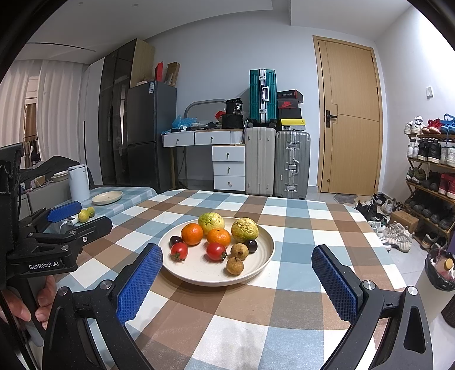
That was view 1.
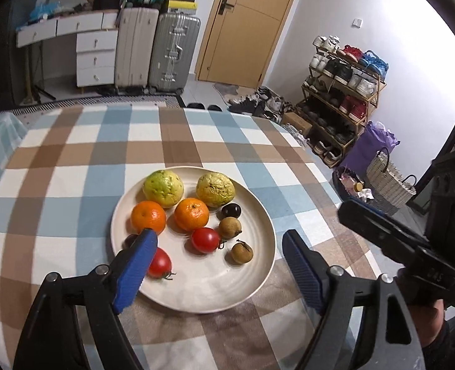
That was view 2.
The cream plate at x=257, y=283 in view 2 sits 0.6 ft from the camera.
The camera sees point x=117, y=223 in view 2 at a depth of 0.6 ft.
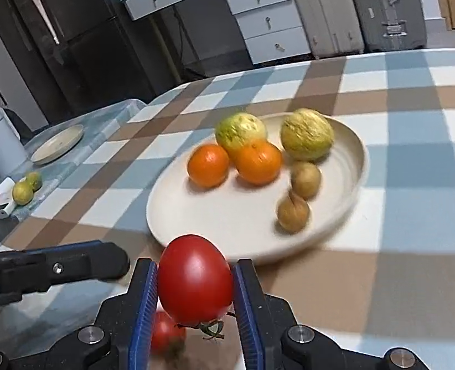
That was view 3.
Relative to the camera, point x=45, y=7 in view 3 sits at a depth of 6.4 ft.
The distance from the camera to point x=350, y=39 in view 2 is 3.9 ft.
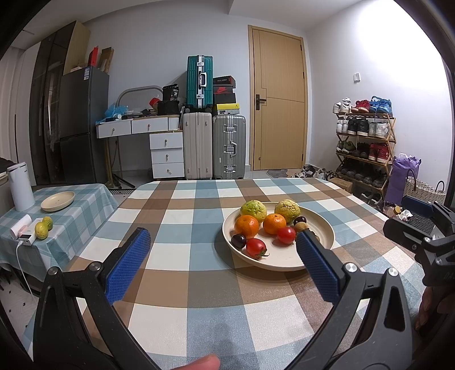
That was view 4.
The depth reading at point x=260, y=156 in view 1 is 5.9 ft.
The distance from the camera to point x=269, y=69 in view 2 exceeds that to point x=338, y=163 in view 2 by 2.8 ft.
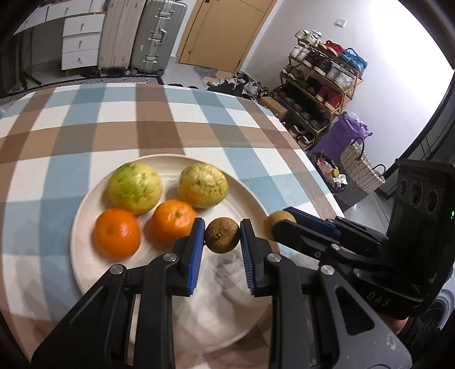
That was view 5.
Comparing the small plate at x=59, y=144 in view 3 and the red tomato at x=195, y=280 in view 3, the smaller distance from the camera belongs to the red tomato.
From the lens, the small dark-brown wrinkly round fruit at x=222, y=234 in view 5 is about 0.4 ft away.
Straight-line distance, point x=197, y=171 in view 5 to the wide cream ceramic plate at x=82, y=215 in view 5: 0.4 ft.
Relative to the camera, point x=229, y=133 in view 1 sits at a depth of 6.1 ft.
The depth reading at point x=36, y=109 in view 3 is 9.1 ft.
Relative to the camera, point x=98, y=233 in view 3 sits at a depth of 1.1 ft.
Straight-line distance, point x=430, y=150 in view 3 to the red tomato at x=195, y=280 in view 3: 0.8 ft.
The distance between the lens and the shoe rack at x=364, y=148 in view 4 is 4.3 ft.
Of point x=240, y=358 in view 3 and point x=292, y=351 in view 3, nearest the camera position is point x=292, y=351 in view 3.
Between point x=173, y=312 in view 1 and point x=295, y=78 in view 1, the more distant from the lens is point x=295, y=78 in view 1.
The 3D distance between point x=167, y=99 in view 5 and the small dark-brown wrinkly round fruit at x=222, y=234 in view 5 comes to 1.0 ft.
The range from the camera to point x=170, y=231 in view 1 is 1.1 ft.
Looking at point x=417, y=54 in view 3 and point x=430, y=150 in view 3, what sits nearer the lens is point x=430, y=150 in view 3.
